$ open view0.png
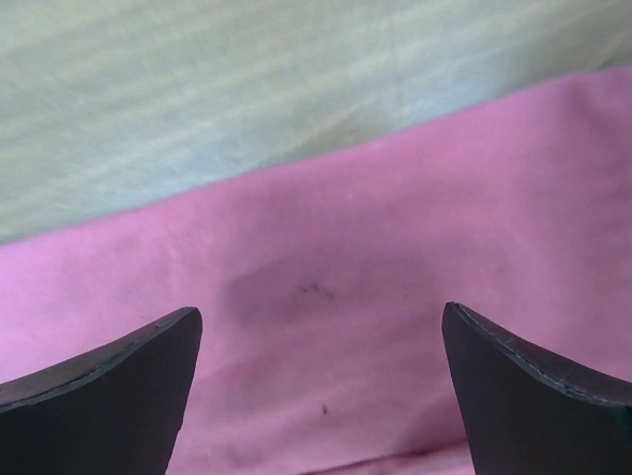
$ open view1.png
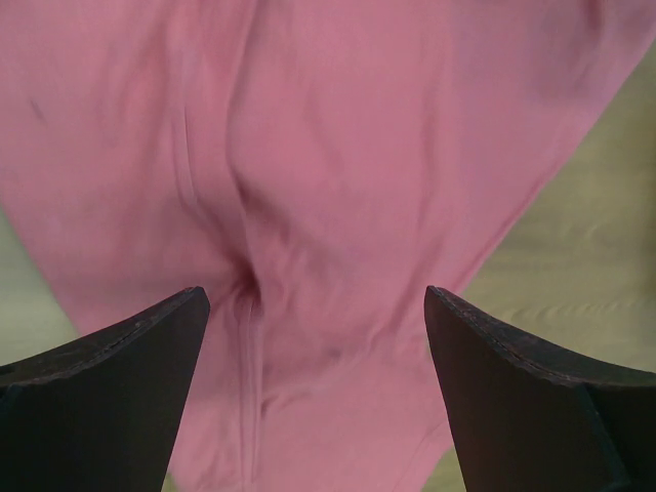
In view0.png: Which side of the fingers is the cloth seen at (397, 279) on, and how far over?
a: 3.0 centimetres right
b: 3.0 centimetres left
a: 3.0 centimetres right
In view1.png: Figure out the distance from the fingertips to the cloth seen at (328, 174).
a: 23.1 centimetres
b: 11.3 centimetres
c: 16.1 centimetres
b: 11.3 centimetres
